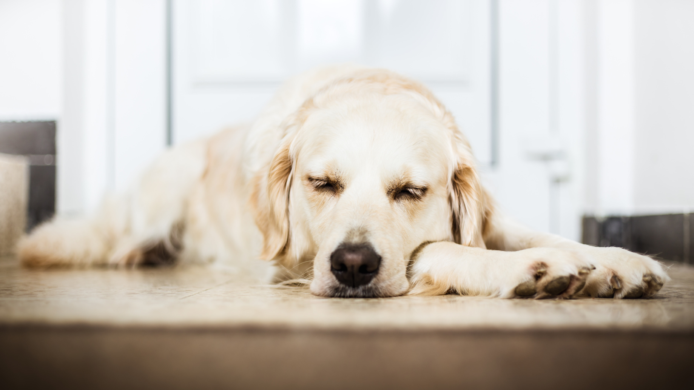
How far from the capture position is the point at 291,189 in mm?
1565

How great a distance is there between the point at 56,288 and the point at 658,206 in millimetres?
2669

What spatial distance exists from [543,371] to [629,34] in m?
2.64

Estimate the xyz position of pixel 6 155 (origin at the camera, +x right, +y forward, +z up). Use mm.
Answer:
(-2326, 2988, 267)

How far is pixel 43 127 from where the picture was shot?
302 centimetres

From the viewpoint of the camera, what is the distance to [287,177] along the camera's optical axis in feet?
5.22

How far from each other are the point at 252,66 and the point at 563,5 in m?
2.00

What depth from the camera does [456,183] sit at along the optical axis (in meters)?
1.51

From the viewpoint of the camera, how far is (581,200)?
273cm

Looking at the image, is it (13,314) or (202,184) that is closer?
(13,314)

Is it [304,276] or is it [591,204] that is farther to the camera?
[591,204]

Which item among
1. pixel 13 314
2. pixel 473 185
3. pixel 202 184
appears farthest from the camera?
pixel 202 184

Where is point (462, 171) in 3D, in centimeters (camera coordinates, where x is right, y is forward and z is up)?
(40, 150, 8)

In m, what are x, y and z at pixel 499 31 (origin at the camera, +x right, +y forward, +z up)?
(0.96, 2.76, 1.03)

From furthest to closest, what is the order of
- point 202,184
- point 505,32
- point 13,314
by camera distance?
point 505,32, point 202,184, point 13,314

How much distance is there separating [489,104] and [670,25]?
38.1 inches

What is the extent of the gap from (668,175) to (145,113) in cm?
301

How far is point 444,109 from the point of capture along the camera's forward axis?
1.63 meters

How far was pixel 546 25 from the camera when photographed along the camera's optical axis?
9.06 feet

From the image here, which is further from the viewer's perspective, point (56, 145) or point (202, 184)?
point (56, 145)

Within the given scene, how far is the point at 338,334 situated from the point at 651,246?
7.63 ft

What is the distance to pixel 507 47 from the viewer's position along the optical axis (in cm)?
276

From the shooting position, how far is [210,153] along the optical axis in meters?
2.36
